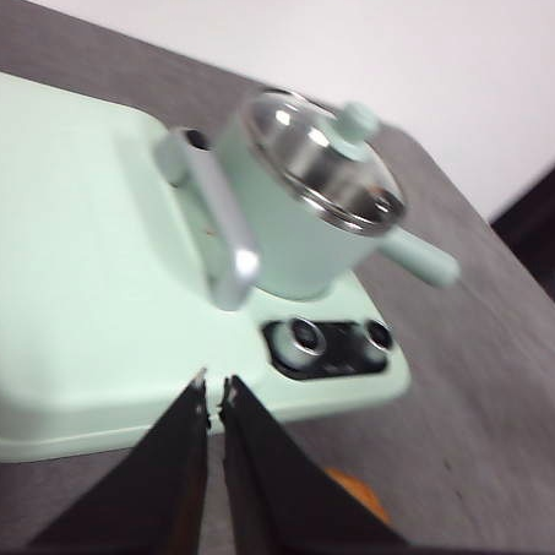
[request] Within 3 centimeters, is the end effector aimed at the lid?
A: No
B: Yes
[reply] A
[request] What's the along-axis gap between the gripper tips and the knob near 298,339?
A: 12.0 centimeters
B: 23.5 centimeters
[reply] B
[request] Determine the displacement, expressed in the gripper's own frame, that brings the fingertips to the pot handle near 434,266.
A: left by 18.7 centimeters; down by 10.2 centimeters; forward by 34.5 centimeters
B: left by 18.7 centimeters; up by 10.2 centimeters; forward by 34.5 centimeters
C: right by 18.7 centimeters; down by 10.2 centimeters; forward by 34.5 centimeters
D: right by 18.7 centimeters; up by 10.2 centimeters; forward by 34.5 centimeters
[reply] C
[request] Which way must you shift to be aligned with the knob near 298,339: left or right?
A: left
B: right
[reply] B
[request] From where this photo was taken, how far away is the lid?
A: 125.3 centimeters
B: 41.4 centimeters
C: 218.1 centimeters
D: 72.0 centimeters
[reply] B
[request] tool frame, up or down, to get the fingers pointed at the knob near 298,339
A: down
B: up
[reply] A
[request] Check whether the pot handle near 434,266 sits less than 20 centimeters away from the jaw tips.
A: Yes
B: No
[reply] B
